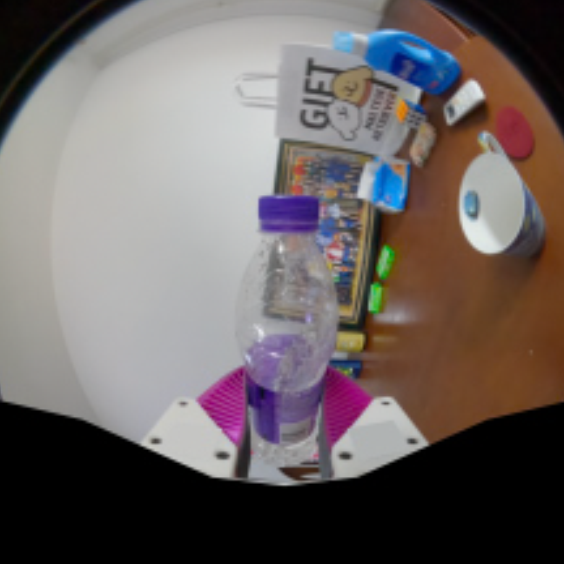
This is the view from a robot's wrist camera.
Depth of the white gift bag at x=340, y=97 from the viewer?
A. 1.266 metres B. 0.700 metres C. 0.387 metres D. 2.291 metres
C.
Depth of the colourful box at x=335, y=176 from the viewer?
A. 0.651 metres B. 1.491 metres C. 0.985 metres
A.
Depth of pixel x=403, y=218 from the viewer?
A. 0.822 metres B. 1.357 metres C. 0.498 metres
C.
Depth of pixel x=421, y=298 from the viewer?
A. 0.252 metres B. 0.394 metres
B.
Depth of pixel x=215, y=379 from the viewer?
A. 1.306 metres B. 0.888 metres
B.
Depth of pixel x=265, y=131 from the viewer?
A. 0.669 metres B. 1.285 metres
A.
